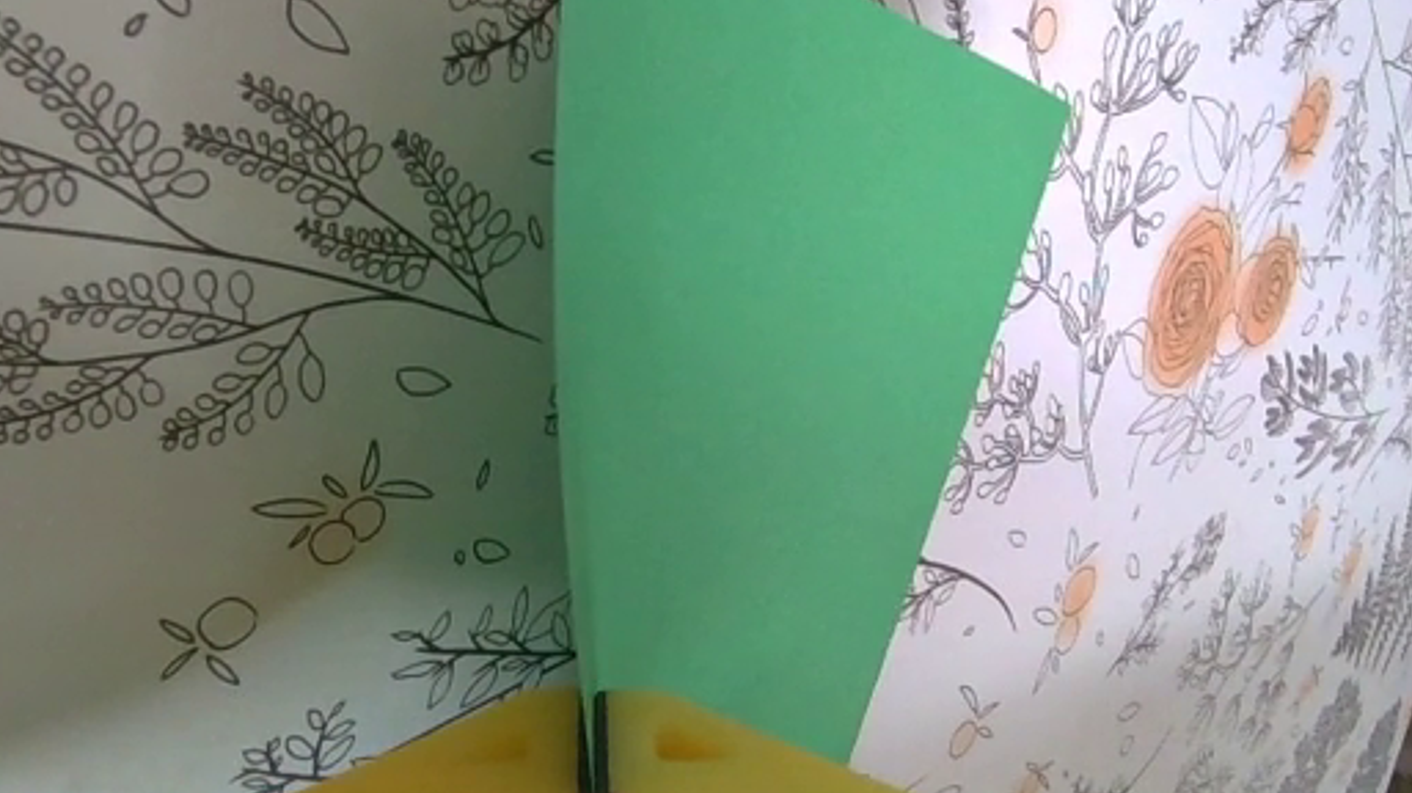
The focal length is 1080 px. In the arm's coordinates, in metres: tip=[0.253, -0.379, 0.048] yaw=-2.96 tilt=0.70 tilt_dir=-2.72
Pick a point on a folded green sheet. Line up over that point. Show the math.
Folded green sheet: pixel (785, 318)
Going straight down, the gripper lands at: (404, 594)
Offset right in the image ≈ 0.047 m
Offset up in the image ≈ 0.025 m
Image right, in the arm's axes = (cos(yaw), sin(yaw)) = (cos(-2.96), sin(-2.96)) = (-0.984, -0.181)
Image up, in the arm's axes = (-sin(yaw), cos(yaw)) = (0.181, -0.984)
Move = offset right × image right + offset up × image up = 0.047 × (-0.984, -0.181) + 0.025 × (0.181, -0.984) = (-0.042, -0.033) m
Target = tip + move = (0.253, -0.379) + (-0.042, -0.033) = (0.211, -0.412) m
Distance to move = √((-0.042)² + (-0.033)²) = 0.053 m
Lined up before moving (within 0.02 m)? 0.053 ≥ 0.02, so no
